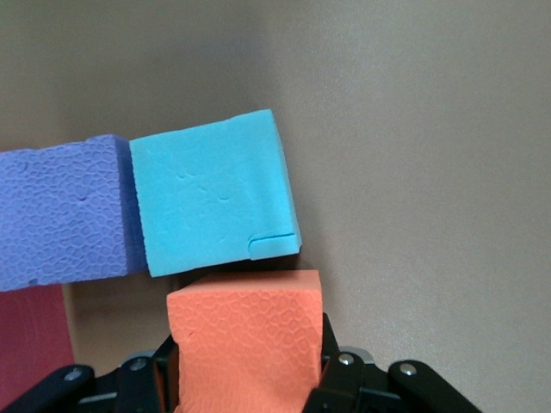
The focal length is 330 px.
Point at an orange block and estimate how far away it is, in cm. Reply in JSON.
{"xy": [245, 329], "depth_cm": 11.9}
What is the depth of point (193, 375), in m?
0.12
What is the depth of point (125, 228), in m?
0.14
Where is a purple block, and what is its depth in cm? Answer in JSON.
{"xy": [71, 227], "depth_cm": 13.7}
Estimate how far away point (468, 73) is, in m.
0.19
